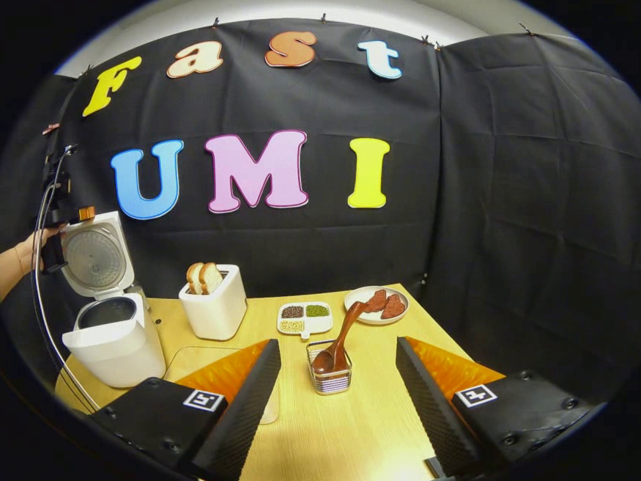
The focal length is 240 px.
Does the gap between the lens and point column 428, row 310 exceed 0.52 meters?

yes

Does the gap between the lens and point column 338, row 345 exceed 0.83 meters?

no

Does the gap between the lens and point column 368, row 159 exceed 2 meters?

no

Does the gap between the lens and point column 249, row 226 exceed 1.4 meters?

no

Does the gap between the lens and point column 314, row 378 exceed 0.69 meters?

no

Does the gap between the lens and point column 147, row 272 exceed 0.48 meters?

yes

